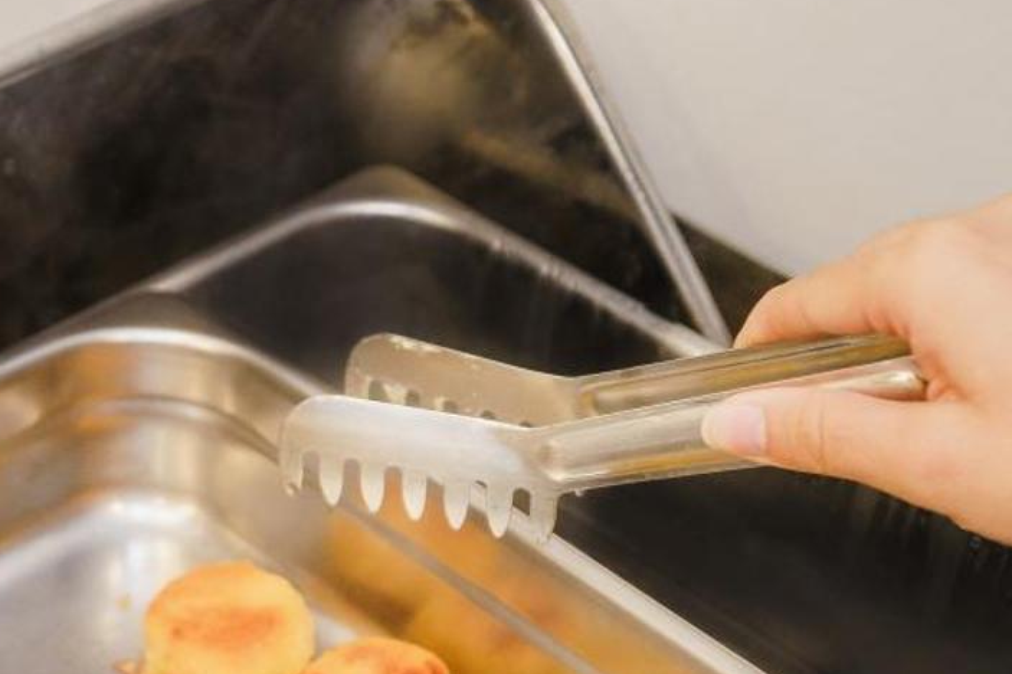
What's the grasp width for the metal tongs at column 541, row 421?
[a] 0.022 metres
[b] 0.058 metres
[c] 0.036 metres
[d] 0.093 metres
c

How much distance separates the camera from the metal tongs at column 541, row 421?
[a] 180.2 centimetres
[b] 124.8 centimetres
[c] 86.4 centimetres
c

